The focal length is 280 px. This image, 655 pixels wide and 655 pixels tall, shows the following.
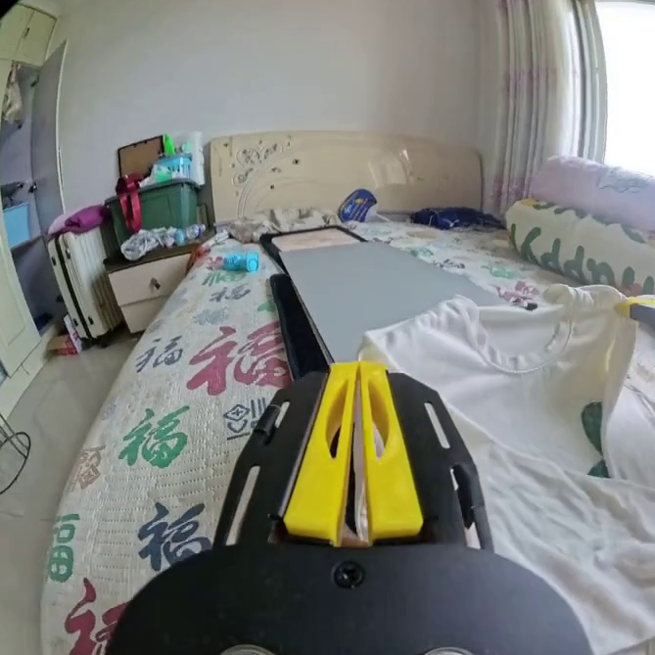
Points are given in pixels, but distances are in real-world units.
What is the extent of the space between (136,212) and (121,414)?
64.53 inches

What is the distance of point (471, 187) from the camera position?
220.6 cm

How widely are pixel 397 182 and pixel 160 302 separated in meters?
1.963

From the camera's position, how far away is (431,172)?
6.930 feet

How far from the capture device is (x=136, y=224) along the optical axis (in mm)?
1512

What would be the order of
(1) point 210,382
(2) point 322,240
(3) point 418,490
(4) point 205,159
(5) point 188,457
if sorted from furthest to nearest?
1. (4) point 205,159
2. (2) point 322,240
3. (1) point 210,382
4. (5) point 188,457
5. (3) point 418,490

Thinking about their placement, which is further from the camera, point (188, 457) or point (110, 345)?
point (110, 345)

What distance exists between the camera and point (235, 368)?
491 millimetres

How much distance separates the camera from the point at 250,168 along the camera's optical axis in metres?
1.847

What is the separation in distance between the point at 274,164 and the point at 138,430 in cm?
203.7

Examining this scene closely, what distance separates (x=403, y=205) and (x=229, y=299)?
1.891 metres

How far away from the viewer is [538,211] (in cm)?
108.0

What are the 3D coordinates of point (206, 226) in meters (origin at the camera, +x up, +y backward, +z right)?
(0.756, -1.896, -0.904)

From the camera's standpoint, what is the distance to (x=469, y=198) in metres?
2.235

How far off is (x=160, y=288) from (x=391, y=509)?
1.775 metres

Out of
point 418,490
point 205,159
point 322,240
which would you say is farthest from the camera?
point 205,159

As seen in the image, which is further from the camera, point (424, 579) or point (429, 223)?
point (429, 223)

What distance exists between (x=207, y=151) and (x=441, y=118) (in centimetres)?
196.8

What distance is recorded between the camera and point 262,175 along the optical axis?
187.8cm

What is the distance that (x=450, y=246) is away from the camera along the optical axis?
1305 mm

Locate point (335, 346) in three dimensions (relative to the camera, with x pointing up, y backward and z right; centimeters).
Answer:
(-3.3, -49.9, 1.4)

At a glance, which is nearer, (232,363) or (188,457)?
(188,457)

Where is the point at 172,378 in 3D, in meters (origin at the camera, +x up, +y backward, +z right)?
(-0.089, -0.478, -0.297)
